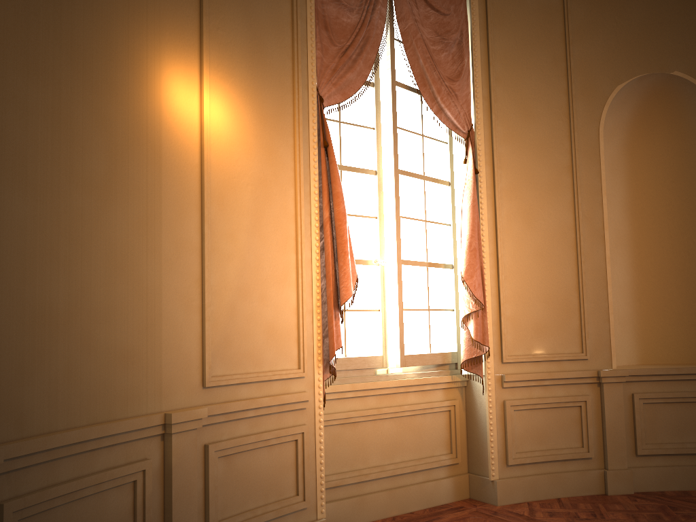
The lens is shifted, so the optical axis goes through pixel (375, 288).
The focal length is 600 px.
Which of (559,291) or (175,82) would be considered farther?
(559,291)

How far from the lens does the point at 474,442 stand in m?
4.35

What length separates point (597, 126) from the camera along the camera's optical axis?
4596mm

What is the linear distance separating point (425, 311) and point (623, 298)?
1820 mm

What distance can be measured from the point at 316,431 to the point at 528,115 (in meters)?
2.78

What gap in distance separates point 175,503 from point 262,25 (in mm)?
2500

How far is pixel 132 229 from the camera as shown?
2511 mm

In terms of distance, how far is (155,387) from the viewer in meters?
2.57

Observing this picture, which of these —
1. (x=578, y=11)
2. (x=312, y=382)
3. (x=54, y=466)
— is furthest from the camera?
(x=578, y=11)

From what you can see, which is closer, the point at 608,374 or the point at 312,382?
the point at 312,382

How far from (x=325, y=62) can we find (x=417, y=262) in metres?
1.43

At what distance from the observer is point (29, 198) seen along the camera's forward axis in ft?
6.71

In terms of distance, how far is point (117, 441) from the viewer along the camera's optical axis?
235cm

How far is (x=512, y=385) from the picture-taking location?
14.0ft

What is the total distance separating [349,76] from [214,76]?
3.31ft

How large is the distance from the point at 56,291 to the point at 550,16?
407cm

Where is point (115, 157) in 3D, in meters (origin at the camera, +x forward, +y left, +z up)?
(2.45, 1.06, 0.53)

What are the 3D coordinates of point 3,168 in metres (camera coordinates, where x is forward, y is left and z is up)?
(1.94, 1.20, 0.39)

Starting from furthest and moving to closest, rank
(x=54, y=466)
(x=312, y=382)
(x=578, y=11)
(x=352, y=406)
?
(x=578, y=11) → (x=352, y=406) → (x=312, y=382) → (x=54, y=466)

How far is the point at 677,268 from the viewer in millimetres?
4910

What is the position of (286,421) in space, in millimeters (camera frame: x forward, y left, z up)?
(3260, 483, -719)

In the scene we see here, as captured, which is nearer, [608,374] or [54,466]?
[54,466]

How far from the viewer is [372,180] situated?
4.11 meters
